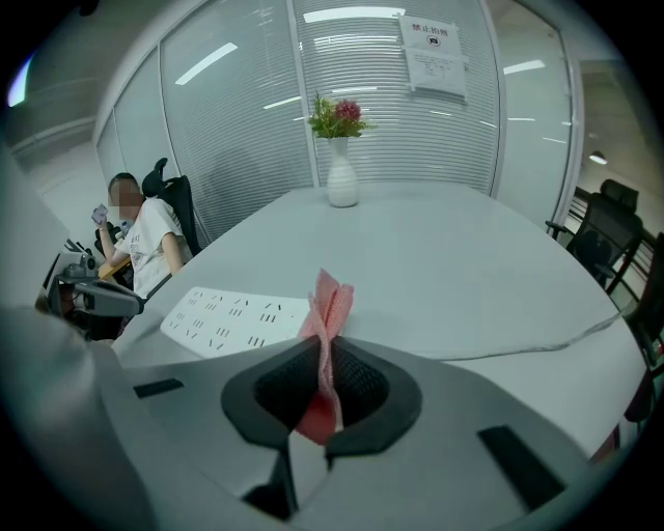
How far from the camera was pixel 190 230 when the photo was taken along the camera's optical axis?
694 mm

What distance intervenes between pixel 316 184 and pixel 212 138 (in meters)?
0.84

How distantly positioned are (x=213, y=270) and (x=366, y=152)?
866mm

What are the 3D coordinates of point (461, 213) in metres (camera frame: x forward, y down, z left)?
(0.355, -0.137, -0.372)

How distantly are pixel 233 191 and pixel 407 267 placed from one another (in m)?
1.23

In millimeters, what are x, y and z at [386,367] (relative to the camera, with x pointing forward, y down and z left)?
(63, 50, -27)

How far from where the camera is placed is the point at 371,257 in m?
0.24

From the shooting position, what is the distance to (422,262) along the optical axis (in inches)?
8.57

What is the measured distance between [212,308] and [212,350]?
0.189 feet

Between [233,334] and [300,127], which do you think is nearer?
[233,334]

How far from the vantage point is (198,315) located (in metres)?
0.15

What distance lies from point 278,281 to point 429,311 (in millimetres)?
200

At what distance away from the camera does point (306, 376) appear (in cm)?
8.4

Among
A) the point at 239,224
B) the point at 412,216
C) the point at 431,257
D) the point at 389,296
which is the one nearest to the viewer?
the point at 389,296

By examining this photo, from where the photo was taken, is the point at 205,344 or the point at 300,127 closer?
the point at 205,344

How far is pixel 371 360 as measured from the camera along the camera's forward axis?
0.235 feet

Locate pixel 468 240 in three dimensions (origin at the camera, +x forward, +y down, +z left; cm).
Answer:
(24.9, -4.3, -27.5)

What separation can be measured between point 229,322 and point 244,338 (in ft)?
0.10

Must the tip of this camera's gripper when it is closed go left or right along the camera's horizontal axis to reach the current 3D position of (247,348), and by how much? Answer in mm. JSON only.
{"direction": "left", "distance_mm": 65}

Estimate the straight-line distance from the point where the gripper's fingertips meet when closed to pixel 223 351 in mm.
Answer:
95

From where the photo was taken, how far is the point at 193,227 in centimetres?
71.0

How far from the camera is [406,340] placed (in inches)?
5.18

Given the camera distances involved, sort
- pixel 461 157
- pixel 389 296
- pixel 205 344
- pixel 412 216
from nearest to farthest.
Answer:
pixel 205 344, pixel 389 296, pixel 412 216, pixel 461 157

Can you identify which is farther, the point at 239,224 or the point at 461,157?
the point at 461,157

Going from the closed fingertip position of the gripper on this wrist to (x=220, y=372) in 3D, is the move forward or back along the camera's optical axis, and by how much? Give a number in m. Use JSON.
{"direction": "back", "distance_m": 0.059}

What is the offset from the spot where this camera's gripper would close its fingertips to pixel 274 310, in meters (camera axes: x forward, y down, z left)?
(0.045, -0.003, 0.049)

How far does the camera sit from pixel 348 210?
17.64 inches
